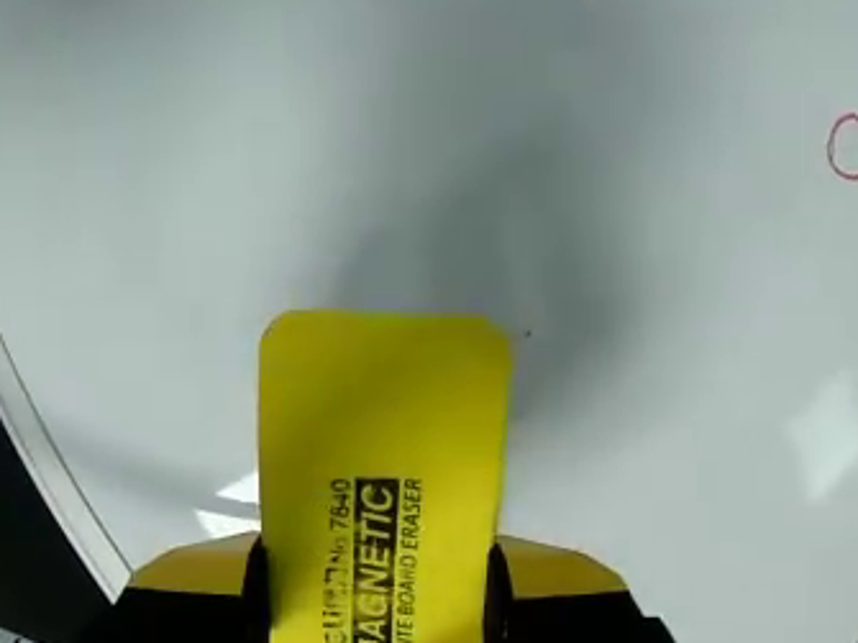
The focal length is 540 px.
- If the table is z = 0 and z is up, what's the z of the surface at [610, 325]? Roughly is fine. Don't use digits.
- Zero inches
